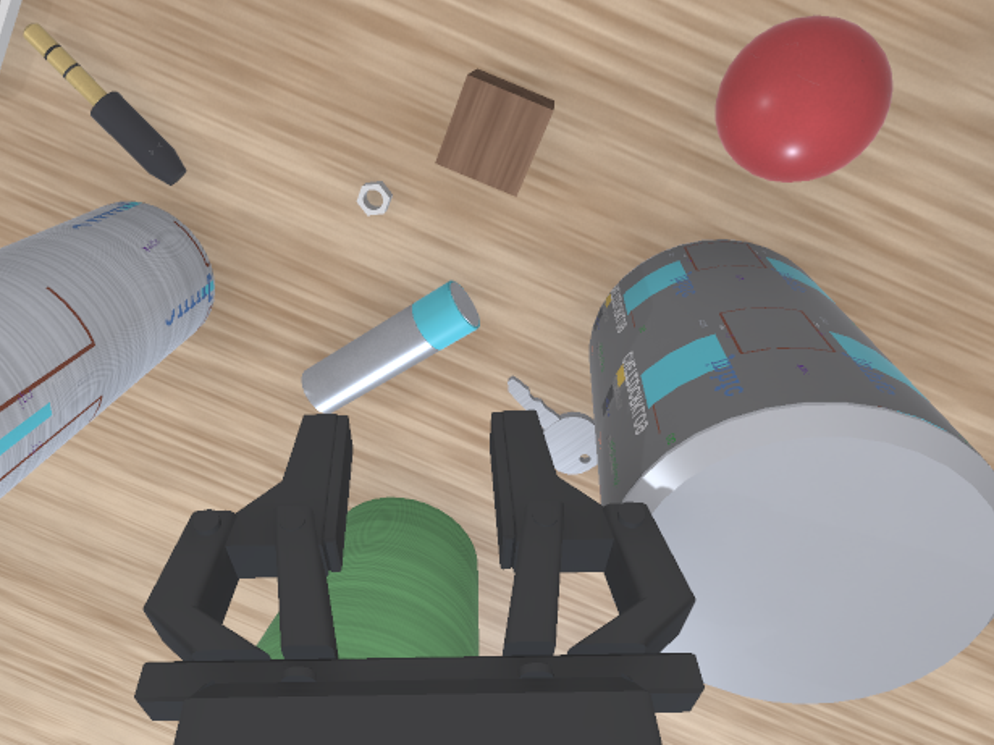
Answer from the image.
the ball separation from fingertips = 11.6 centimeters
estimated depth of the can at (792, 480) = 12.4 centimeters
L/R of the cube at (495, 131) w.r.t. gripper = right
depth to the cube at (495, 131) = 18.8 centimeters
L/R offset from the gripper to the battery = 1.0 centimeters left
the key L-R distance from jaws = 5.0 centimeters right
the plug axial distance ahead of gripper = 11.6 centimeters
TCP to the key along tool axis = 6.6 centimeters
